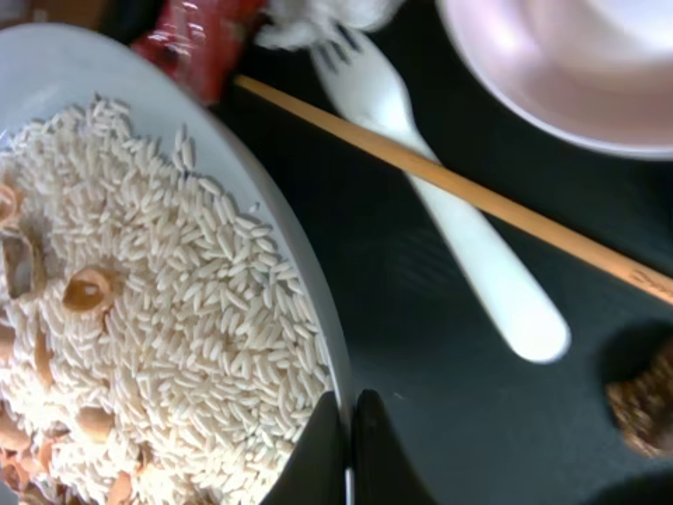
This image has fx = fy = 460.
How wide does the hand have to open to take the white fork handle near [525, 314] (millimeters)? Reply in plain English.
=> A grasp on the white fork handle near [525, 314] requires a jaw opening of about 20 mm.
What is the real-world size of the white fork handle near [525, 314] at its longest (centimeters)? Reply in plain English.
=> The estimated length of the white fork handle near [525, 314] is 8.5 cm.
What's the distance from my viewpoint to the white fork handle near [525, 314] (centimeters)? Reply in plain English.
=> The white fork handle near [525, 314] lies at roughly 17.3 cm from the camera.
